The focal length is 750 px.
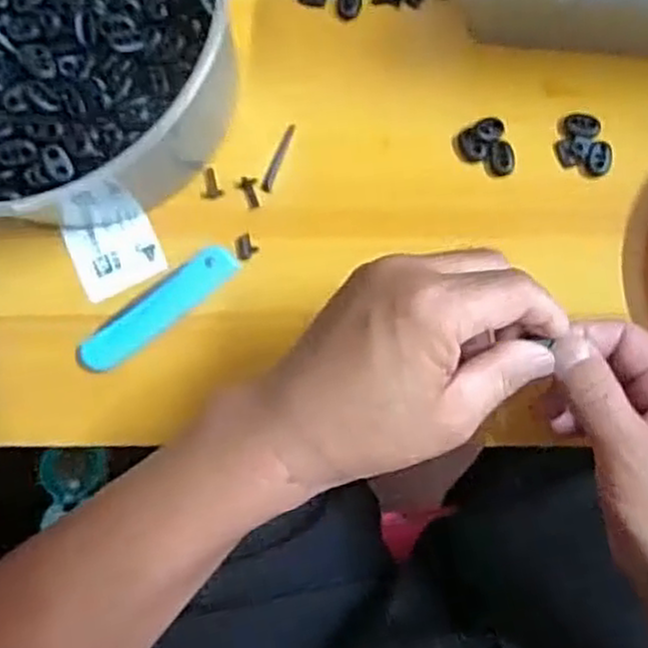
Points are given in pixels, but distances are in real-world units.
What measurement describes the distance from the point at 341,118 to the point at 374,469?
247 millimetres

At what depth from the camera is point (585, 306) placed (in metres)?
0.42

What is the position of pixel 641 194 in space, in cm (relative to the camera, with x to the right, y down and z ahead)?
(18.6, -7.6, 41.3)

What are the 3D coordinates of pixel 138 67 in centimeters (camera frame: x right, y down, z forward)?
(-10.3, -14.8, 45.3)

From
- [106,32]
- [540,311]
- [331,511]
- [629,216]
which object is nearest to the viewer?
[540,311]

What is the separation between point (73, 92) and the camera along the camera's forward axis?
450 mm

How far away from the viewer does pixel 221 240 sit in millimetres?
462

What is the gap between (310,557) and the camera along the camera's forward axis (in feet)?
1.64

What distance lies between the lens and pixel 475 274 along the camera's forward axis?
0.976ft

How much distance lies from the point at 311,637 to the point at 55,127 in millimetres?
334

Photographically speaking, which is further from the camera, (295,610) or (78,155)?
(295,610)

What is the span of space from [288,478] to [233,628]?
0.715ft

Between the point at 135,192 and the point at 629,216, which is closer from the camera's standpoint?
the point at 629,216

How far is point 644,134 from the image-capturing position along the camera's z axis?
0.41 meters

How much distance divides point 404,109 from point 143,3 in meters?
0.16

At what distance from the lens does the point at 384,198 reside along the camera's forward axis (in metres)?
0.45

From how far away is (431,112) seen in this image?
1.484ft

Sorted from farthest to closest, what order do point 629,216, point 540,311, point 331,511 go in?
point 331,511, point 629,216, point 540,311

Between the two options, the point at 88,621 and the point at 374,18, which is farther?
the point at 374,18

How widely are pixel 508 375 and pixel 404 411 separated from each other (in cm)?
5.5

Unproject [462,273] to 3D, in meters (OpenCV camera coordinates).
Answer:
(0.056, -0.020, 0.298)

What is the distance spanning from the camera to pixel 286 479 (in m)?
0.30

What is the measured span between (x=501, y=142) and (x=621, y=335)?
0.16m
